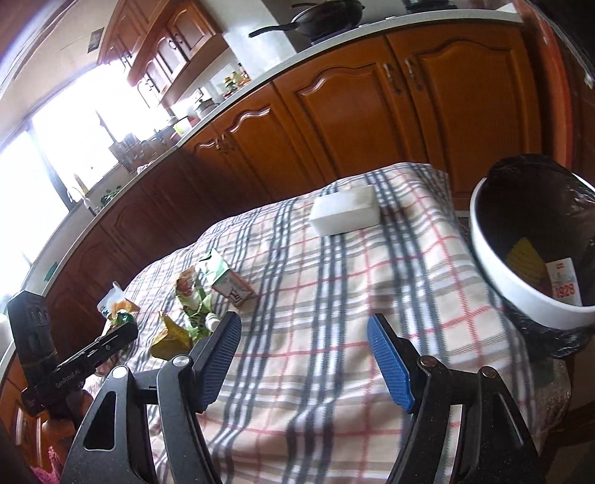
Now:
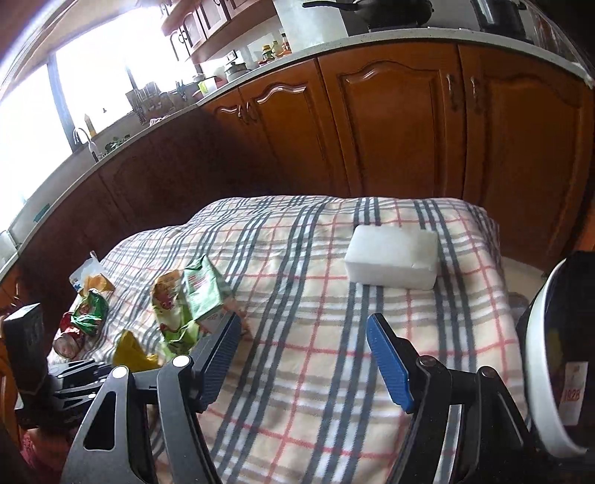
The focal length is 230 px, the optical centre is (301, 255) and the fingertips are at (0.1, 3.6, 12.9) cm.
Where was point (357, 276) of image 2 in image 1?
[322, 230]
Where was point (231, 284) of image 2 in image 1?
[236, 268]
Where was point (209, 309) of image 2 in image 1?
[221, 275]
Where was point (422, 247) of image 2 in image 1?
[361, 195]
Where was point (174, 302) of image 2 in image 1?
[193, 289]
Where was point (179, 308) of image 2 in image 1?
[197, 292]
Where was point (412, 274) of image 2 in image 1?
[357, 215]
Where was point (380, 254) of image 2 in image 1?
[332, 209]
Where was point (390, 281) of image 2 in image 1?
[346, 226]
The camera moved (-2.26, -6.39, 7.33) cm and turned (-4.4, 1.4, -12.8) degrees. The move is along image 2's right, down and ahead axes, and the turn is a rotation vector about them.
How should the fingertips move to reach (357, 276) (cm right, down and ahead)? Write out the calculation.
Match in image 1: (322, 230)
Lens distortion: small
With the camera's turn undone = (322, 230) rotated by (4.4, -1.4, 12.8) degrees = (324, 217)
Disparity in y = 217 - 276 = -59 px
Pixels from centre = 217 - 255 = -38 px
Depth = (focal length × move down - pixels from centre × move ahead) / disparity = (230 × (-6.39) - (-38) × 7.33) / (-59) = (-1469.7 - (-278.54)) / (-59) = -1191.16 / (-59) = 20.2 cm
Right of the camera = (x - centre x) × depth / focal length = (357 - 301) × 20.2 / 230 = 4.9 cm
Down from the camera = (y - centre y) × depth / focal length = (276 - 255) × 20.2 / 230 = 1.8 cm
Offset = (right, down, depth) - fingertips = (4.9, 1.8, 20.2) - (0.1, 3.6, 12.9) = (4.8, -1.8, 7.3) cm
Is that point where the fingertips would close? no
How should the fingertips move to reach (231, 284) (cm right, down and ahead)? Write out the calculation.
Match in image 1: (236, 268)
Lens distortion: small
With the camera's turn undone = (236, 268) rotated by (4.4, -1.4, 12.8) degrees = (231, 235)
Disparity in y = 235 - 284 = -49 px
Pixels from centre = 235 - 255 = -20 px
Depth = (focal length × move down - pixels from centre × move ahead) / disparity = (230 × (-6.39) - (-20) × 7.33) / (-49) = (-1469.7 - (-146.6)) / (-49) = -1323.1 / (-49) = 27.0 cm
Right of the camera ≈ -8.5 cm
Down from the camera ≈ 3.5 cm
Offset = (right, down, depth) - fingertips = (-8.5, 3.5, 27.0) - (0.1, 3.6, 12.9) = (-8.6, -0.1, 14.1) cm
Is that point where the fingertips would close? no
